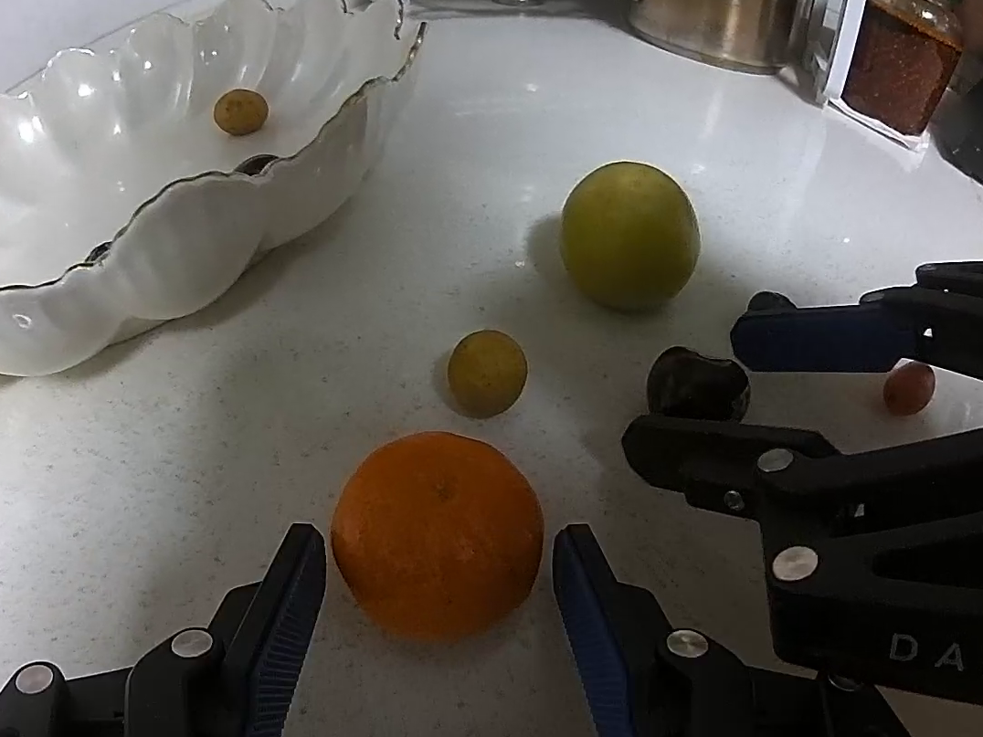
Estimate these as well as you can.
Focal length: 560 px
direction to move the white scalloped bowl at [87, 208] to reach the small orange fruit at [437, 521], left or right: right
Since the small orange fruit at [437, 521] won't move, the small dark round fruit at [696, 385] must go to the left in the image to meet it.
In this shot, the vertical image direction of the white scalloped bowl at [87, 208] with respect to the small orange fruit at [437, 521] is up.
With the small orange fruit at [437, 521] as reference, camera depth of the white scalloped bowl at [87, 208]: farther.
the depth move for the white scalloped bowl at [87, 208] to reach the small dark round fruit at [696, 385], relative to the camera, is closer
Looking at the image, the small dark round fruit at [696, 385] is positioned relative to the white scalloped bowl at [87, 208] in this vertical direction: down.
